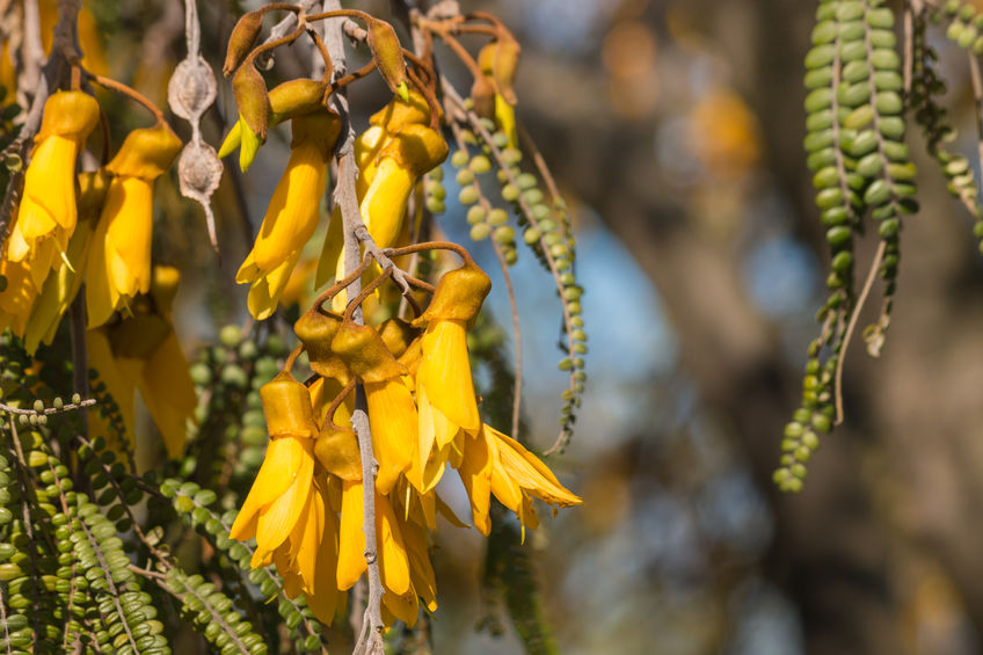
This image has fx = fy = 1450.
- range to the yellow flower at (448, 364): 26cm
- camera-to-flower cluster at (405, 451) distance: 25cm
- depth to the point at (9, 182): 29cm
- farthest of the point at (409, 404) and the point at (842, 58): the point at (842, 58)
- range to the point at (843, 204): 32cm
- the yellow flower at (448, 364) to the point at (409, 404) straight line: 1cm
